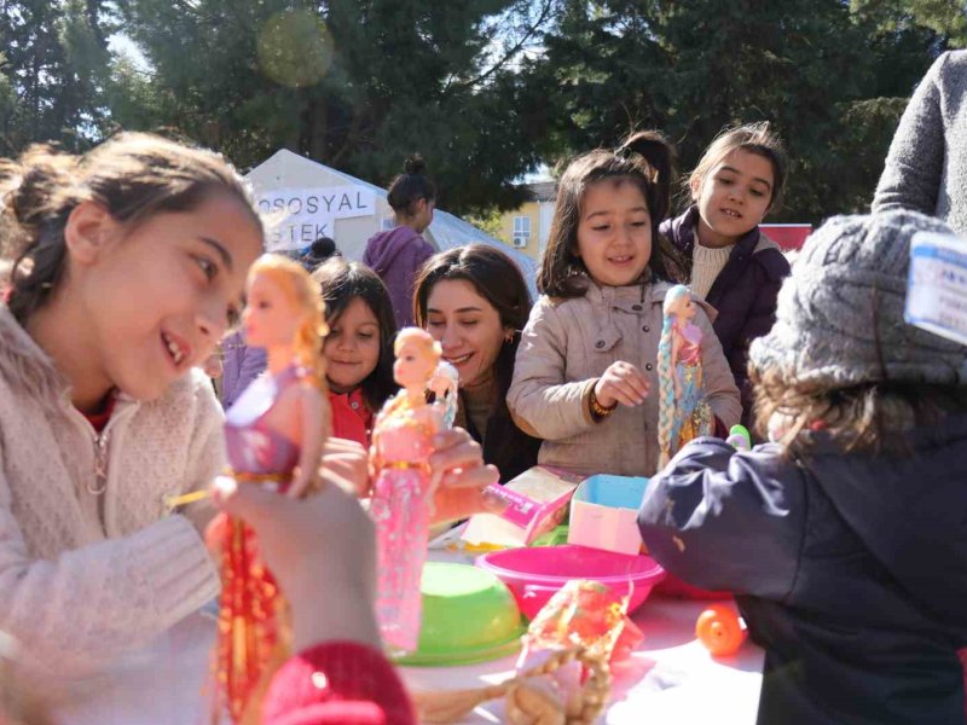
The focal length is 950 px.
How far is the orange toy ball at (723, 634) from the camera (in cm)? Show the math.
Edge pixels: (720, 603), (720, 659)
Real size: about 8.5 cm
Size in the image = 659 - 603 = 56 px
Depth = focal length * real size / size in the image = 950 * 8.5 / 56 = 144.2 cm
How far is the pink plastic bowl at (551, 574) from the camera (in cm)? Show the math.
Edge pixels: (496, 576), (662, 567)
Real size: about 28.9 cm
Size in the image = sqrt((662 - 496)^2 + (576 - 567)^2) = 166 px
Depth = focal length * real size / size in the image = 950 * 28.9 / 166 = 165.4 cm
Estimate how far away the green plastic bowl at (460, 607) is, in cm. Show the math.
Edge pixels: (395, 659), (524, 618)
Real size: about 19.6 cm
Size in the image = sqrt((524 - 395)^2 + (659 - 618)^2) = 135 px
Depth = focal length * real size / size in the image = 950 * 19.6 / 135 = 137.9 cm
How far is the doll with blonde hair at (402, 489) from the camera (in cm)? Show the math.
Edge pixels: (418, 329), (383, 643)
Real size: about 36.6 cm
Size in the image = sqrt((418 - 383)^2 + (643 - 329)^2) = 316 px
Depth = focal length * real size / size in the image = 950 * 36.6 / 316 = 110.0 cm
